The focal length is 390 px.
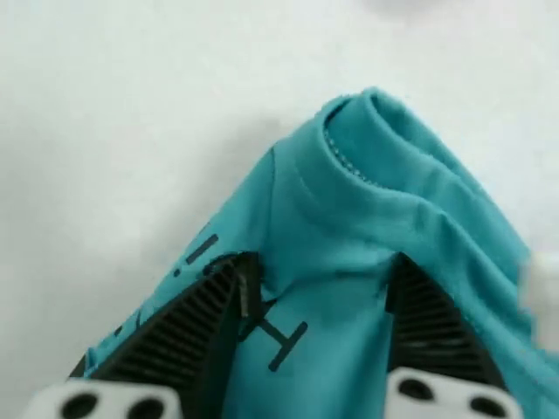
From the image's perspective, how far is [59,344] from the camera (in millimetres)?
180

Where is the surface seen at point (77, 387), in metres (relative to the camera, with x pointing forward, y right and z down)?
(0.075, -0.038, 0.034)

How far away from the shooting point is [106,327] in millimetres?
177

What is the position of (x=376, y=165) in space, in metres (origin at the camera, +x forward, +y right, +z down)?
(0.130, 0.032, -0.015)

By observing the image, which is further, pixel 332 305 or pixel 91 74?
pixel 91 74

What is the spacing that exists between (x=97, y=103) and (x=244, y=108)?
0.210 feet

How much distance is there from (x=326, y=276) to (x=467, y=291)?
47mm

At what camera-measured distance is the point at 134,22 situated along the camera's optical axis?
0.17 metres

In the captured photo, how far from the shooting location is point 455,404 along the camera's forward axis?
71 millimetres

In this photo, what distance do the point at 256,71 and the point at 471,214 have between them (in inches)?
3.89

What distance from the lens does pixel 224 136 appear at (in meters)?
0.17

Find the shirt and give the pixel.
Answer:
(349, 209)

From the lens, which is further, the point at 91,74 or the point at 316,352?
the point at 91,74

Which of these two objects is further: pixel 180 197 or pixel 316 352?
pixel 180 197

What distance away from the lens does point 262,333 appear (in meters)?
0.13

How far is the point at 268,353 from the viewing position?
13.3cm

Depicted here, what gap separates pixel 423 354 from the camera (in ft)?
0.28

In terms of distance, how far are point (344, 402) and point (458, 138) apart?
0.353ft
